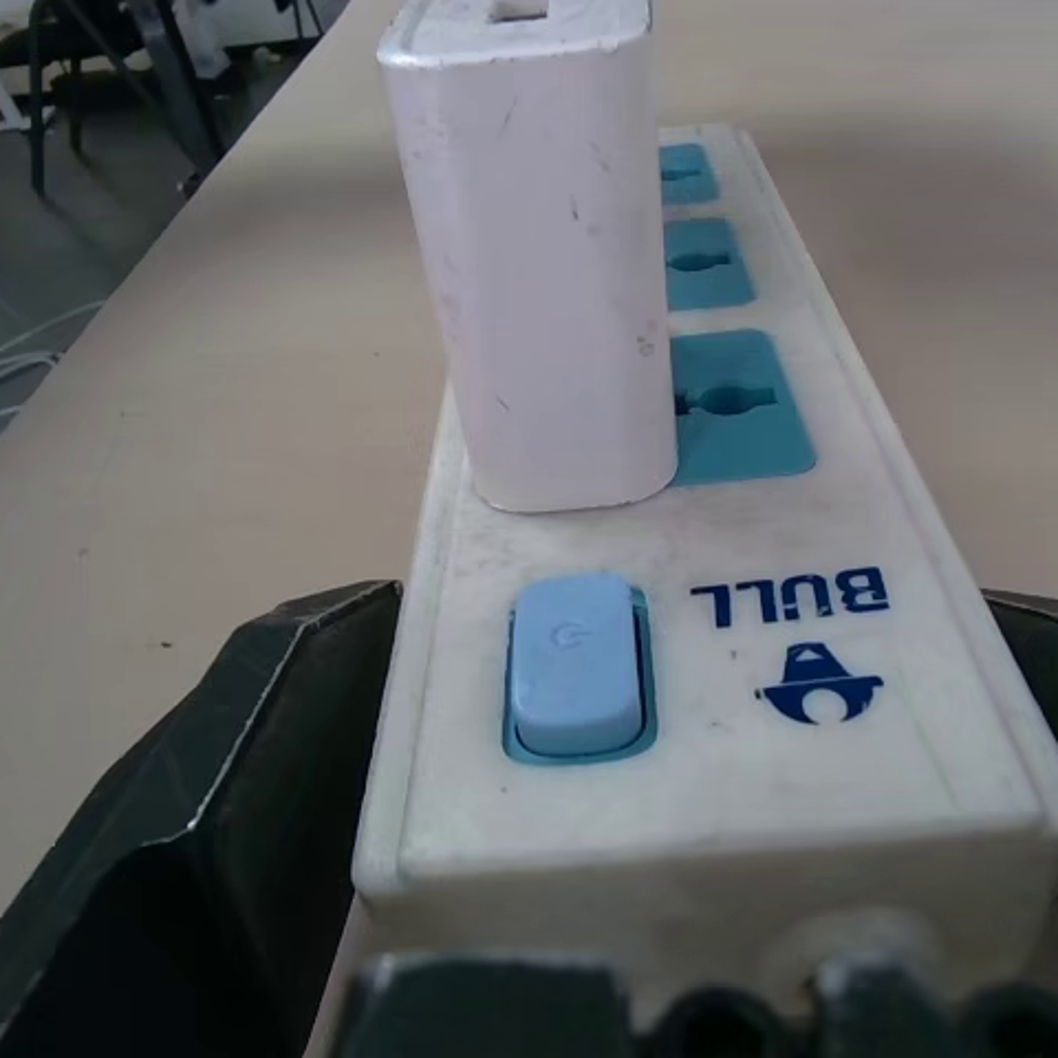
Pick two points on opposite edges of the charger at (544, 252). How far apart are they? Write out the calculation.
Real size ≈ 2.1 cm
Opposite edges: (425, 259), (664, 245)
Size in pixels = √((664 − 425)² + (259 − 245)²) = 239 px
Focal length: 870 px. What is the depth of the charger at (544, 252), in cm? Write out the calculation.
Distance = focal length × real size / size in pixels = 870 × 2.1 / 239 = 7.6 cm
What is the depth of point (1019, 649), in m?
0.09
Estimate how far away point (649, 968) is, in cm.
6.8
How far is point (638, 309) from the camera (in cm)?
7.6
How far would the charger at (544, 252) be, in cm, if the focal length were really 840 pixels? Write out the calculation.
Distance = focal length × real size / size in pixels = 840 × 2.1 / 239 = 7.4 cm
